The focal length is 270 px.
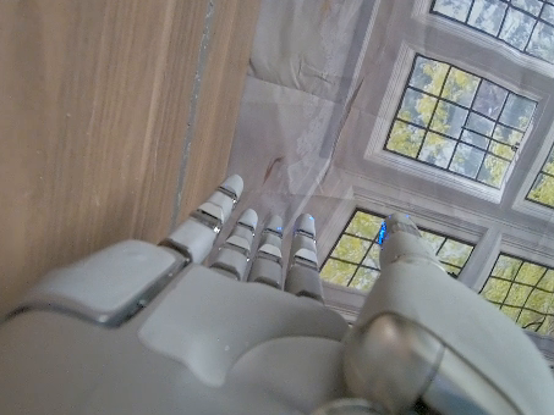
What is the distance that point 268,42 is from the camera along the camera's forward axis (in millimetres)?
509

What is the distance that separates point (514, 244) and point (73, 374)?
0.77 meters

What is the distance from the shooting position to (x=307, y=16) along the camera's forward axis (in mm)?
498

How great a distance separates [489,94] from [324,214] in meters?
0.37

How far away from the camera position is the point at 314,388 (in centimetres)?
5.3

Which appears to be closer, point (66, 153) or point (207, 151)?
point (66, 153)

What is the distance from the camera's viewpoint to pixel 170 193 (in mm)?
266

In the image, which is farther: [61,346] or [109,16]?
[109,16]

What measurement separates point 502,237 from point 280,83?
54.9 cm

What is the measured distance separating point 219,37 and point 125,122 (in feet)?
0.63

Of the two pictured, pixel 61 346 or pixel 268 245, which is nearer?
pixel 61 346

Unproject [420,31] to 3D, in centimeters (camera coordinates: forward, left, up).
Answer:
(49.0, -25.4, 28.8)

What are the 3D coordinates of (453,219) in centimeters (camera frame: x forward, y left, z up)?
(54.7, -36.2, -2.3)

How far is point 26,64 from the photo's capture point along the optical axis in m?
0.10

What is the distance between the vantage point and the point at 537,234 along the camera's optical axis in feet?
1.89

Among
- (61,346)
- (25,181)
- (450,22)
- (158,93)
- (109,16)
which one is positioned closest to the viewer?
(61,346)

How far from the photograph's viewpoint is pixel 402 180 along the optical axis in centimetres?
53.1

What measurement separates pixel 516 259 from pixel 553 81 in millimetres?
336

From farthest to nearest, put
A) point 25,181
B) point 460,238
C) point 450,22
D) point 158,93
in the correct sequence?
1. point 460,238
2. point 450,22
3. point 158,93
4. point 25,181

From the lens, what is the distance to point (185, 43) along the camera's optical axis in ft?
0.74

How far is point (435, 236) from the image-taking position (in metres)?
0.55

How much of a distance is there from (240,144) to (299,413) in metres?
0.51

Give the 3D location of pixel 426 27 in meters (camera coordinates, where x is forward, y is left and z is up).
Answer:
(0.489, -0.265, 0.294)
